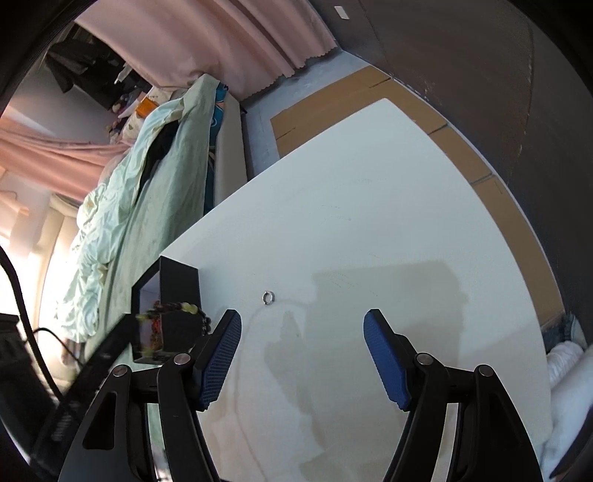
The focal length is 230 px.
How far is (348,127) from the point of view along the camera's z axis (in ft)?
0.719

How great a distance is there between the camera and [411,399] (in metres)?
0.060

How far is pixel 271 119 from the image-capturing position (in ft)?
3.740

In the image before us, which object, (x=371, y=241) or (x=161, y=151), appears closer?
(x=371, y=241)

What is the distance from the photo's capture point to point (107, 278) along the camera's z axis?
24.61 inches

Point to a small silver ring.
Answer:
(267, 297)

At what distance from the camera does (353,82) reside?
0.902 meters

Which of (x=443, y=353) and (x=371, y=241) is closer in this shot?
(x=443, y=353)

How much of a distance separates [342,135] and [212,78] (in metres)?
1.381

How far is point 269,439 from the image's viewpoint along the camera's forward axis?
0.158 metres

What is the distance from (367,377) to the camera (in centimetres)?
14.0

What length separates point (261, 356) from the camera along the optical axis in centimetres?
19.3

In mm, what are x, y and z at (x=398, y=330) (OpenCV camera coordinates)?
(67, 51, 140)

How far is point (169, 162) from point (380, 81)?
981 mm

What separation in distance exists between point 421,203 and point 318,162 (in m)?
0.118

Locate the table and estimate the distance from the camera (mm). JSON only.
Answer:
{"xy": [370, 222], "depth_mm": 176}

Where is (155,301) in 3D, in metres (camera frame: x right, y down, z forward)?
(-0.221, 0.071, 0.294)

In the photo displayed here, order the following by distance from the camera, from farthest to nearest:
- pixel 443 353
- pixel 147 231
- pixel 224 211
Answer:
pixel 147 231, pixel 224 211, pixel 443 353

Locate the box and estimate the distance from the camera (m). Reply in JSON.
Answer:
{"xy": [174, 292], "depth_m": 0.230}

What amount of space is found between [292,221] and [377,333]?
0.490 feet
